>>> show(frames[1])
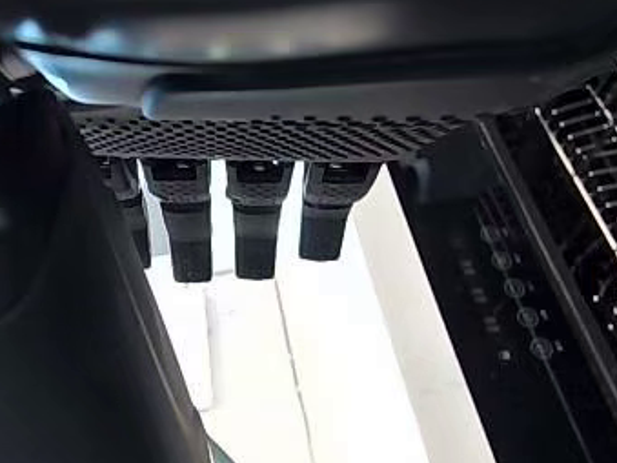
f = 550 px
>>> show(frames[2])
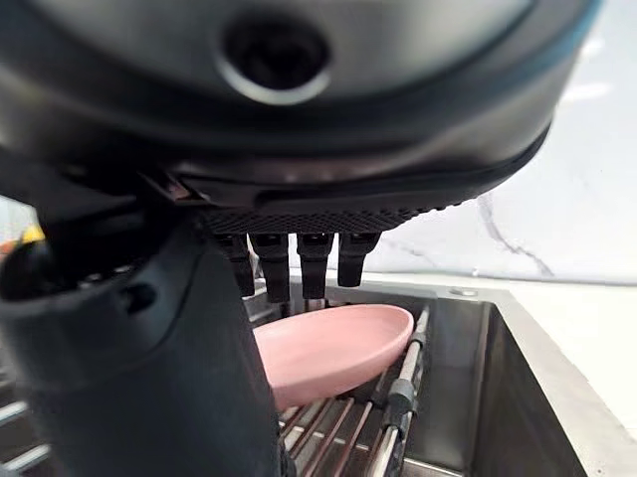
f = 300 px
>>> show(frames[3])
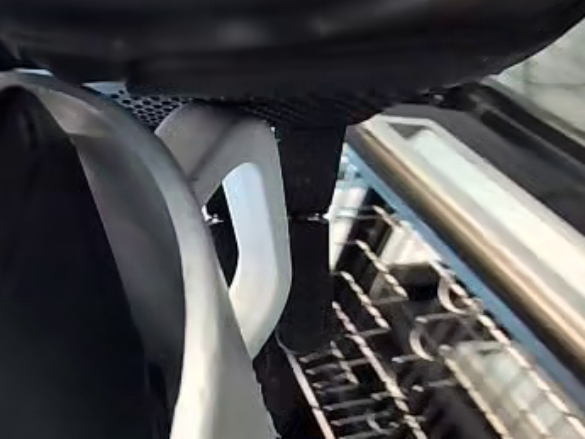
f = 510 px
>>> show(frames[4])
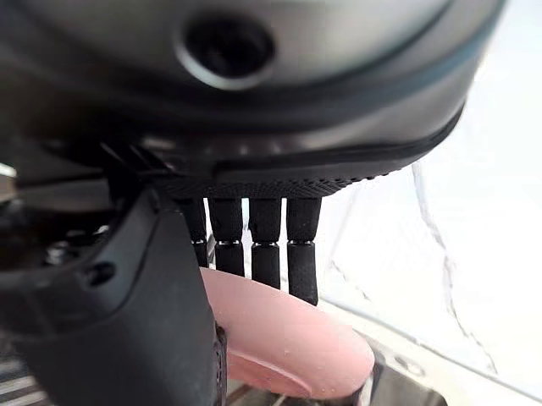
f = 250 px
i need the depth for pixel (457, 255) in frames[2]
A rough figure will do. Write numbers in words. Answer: Forty-seven centimetres
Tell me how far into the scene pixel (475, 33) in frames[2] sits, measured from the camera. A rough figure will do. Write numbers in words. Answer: Four centimetres
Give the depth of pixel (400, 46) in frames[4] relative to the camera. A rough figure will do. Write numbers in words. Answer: Five centimetres
